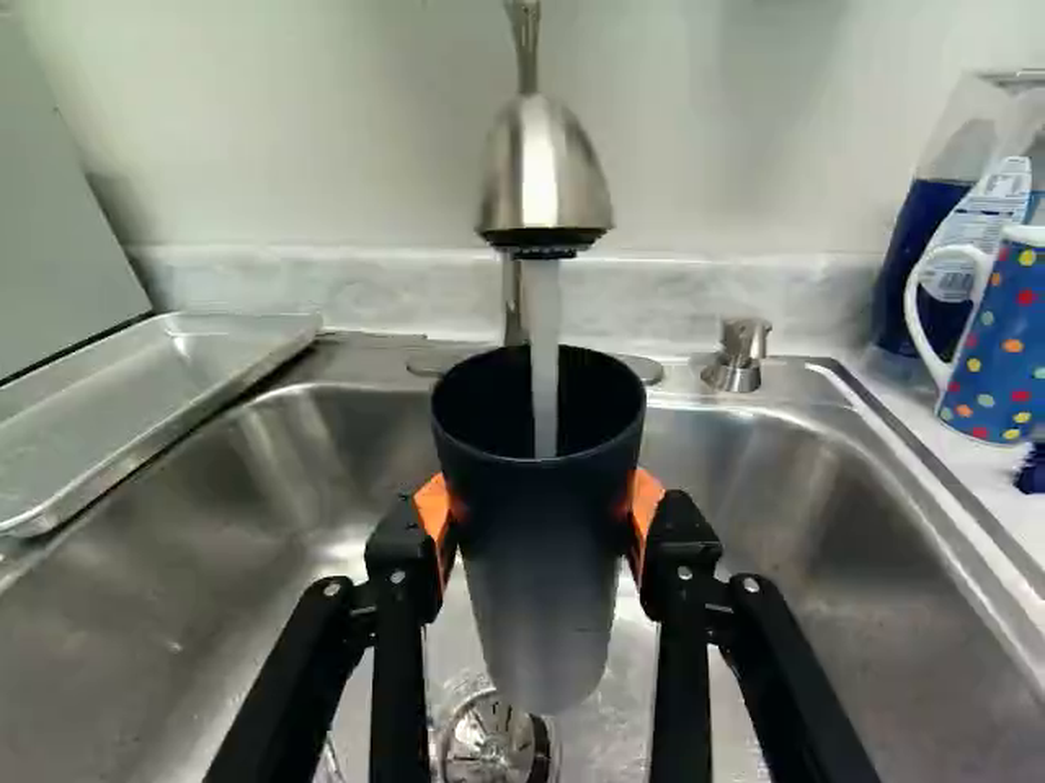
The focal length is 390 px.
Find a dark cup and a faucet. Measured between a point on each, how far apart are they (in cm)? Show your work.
Dark cup: pixel (542, 522), depth ≈ 11.1 cm
Faucet: pixel (735, 371), depth ≈ 35.4 cm
Offset across the image ≈ 19.1 cm
Depth offset = 35.4 - 11.1 = 24.3 cm
Straight-line distance = sqrt(offset across the image^2 + depth offset^2) = sqrt(19.1^2 + 24.3^2) = 30.9 cm
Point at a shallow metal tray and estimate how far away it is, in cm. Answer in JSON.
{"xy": [106, 406], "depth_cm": 35.3}
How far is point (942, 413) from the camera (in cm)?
30.5
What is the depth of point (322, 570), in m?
0.424
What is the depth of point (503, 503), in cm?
11.0
